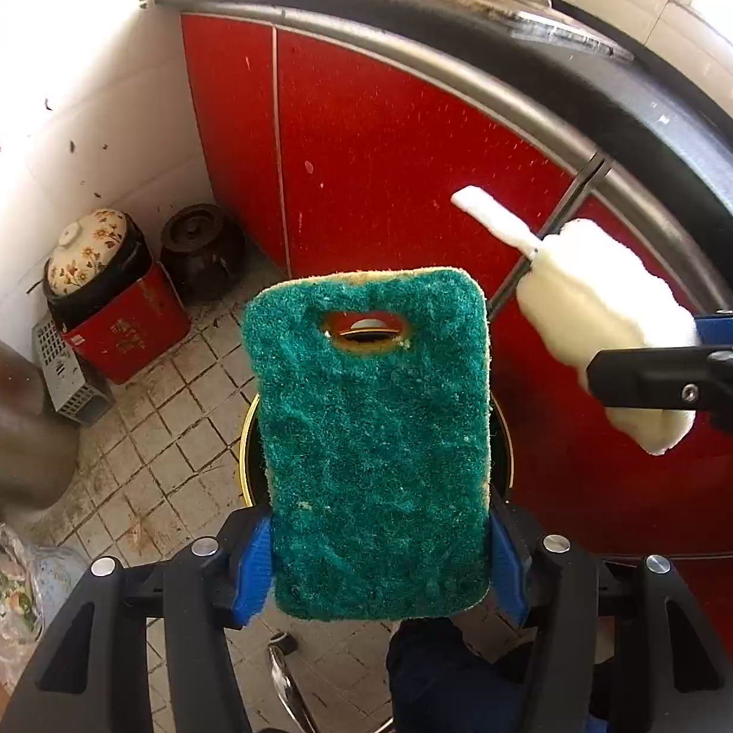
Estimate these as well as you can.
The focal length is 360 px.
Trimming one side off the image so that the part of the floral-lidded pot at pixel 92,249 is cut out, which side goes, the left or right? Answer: left
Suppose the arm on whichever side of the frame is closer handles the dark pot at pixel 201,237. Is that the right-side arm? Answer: no
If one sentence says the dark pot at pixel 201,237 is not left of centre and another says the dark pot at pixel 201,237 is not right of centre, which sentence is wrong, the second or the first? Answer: the first
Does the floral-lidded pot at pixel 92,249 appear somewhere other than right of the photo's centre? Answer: yes
